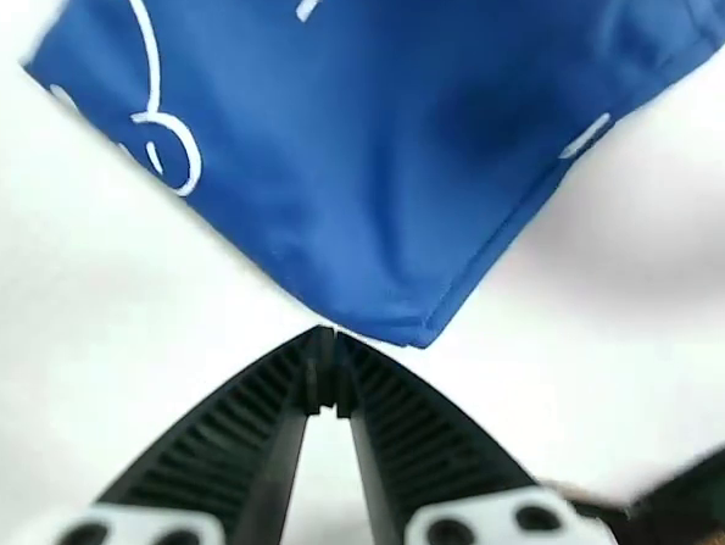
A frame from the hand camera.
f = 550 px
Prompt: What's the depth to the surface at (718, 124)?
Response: 0.192 m

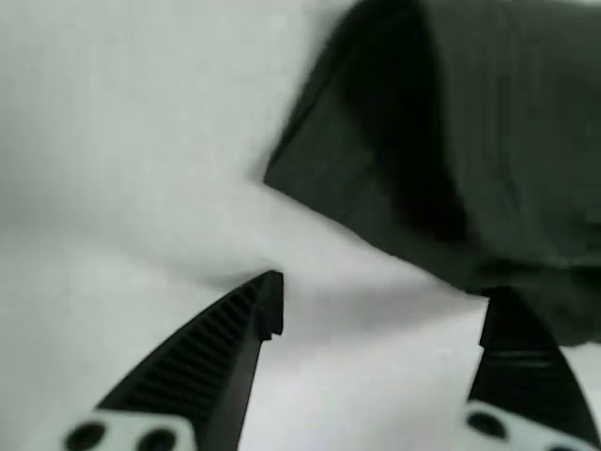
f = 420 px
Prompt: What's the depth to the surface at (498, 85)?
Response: 0.091 m

